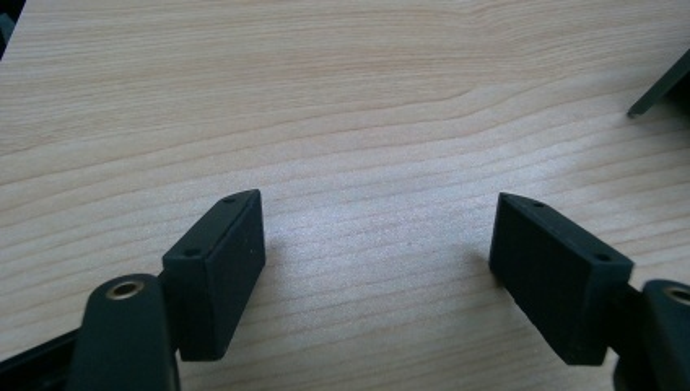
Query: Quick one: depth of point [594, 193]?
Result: 4.8 in
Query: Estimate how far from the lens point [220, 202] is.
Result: 3.3 in
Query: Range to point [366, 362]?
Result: 3.8 in
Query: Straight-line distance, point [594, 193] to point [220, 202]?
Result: 4.9 in
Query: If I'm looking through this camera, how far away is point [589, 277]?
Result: 2.5 in
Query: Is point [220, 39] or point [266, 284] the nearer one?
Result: Point [266, 284]
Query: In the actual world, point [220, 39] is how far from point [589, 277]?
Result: 6.3 in
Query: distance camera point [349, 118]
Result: 5.4 in
